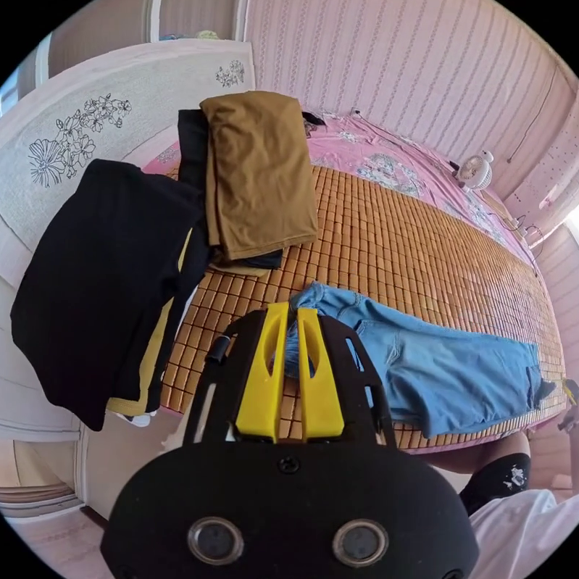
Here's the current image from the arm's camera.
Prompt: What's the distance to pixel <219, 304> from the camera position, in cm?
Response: 34.3

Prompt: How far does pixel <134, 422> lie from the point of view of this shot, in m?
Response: 0.242

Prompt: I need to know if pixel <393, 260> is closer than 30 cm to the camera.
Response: no

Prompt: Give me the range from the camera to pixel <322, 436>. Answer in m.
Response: 0.056

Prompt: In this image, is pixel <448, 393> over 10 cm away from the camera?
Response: yes

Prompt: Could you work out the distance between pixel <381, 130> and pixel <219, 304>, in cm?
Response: 148.9

